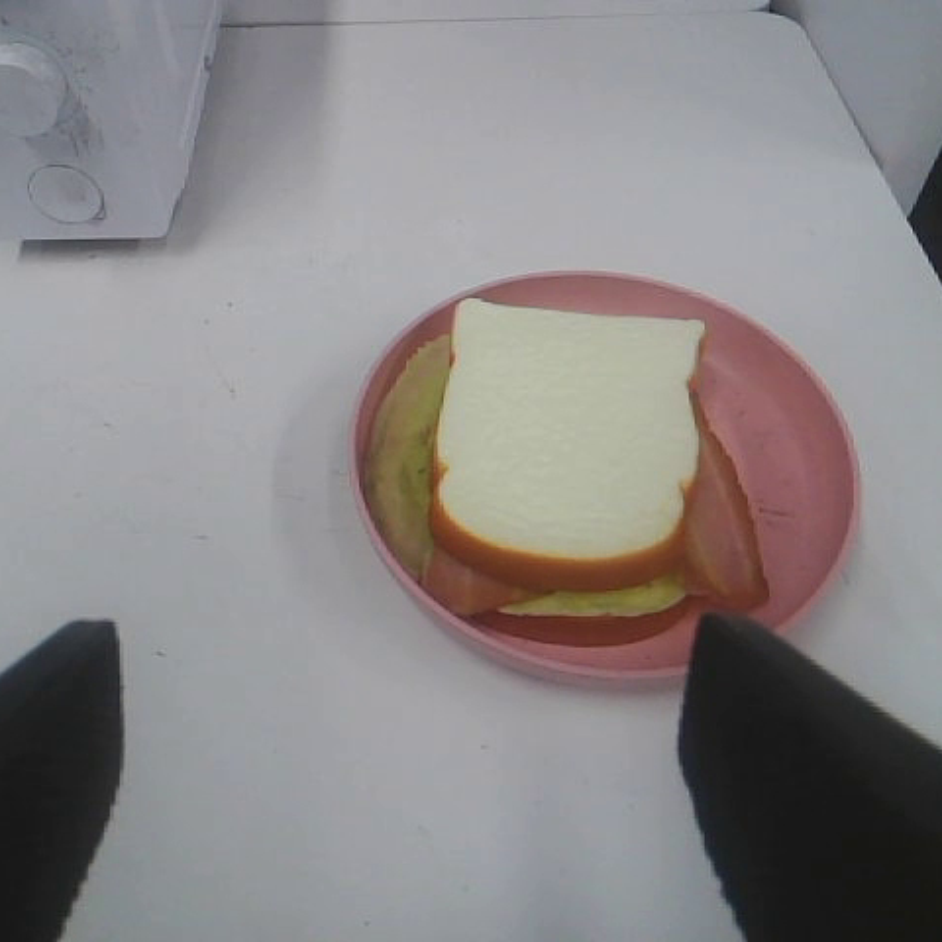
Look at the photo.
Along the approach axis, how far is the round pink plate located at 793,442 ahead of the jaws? 29.6 centimetres from the fingertips.
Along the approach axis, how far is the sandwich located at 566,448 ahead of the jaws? 24.8 centimetres from the fingertips.
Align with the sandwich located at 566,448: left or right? right
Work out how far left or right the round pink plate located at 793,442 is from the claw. 17.6 centimetres to the right, more or less.
